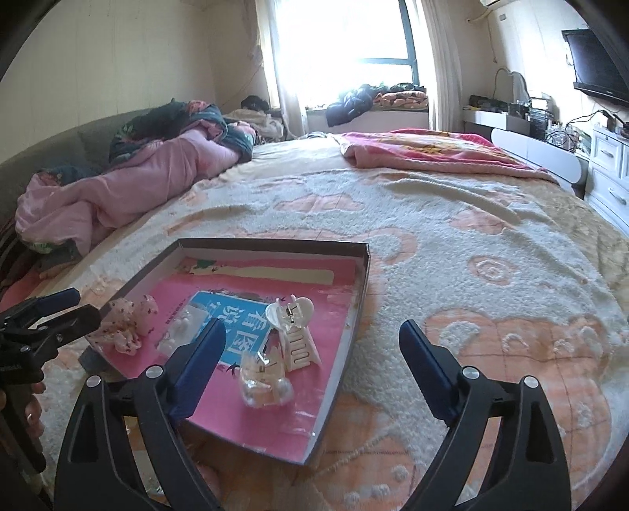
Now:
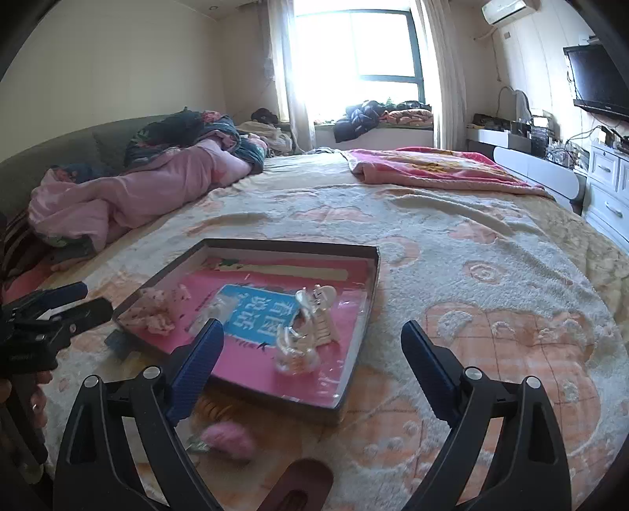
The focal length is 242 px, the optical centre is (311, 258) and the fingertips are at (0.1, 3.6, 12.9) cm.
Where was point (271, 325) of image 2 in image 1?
[242, 342]
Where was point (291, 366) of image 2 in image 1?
[258, 399]
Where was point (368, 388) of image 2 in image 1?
[351, 423]
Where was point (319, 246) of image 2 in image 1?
[300, 244]
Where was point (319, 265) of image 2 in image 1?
[300, 265]
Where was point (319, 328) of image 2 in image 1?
[295, 347]
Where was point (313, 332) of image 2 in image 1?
[285, 358]
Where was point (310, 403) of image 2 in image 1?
[278, 447]
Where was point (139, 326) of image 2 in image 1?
[107, 344]
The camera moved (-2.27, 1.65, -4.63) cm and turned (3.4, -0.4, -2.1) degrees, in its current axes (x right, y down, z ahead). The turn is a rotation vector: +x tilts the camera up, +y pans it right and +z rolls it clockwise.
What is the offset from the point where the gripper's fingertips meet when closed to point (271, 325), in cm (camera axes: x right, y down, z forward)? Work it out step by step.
In image 1: (242, 342)
Lens distortion: too large to triangulate
Depth by eye ~ 25.3 cm
Right of the camera ~ -4.4 cm
Down from the camera ~ 7.3 cm
From the fingertips = (right, down, depth) - fingertips = (-4.4, 7.3, 25.3) - (0.1, 3.6, 12.9) = (-4.5, 3.7, 12.4) cm
Between the fingers? no
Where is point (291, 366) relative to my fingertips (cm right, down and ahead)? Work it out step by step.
In image 1: (258, 399)
Lens distortion: too large to triangulate
Depth by eye ~ 18.5 cm
Right of the camera ~ -1.7 cm
Down from the camera ~ 8.9 cm
From the fingertips = (right, down, depth) - fingertips = (-1.7, 8.9, 18.5) - (0.1, 3.6, 12.9) = (-1.8, 5.3, 5.6) cm
Between the fingers? no
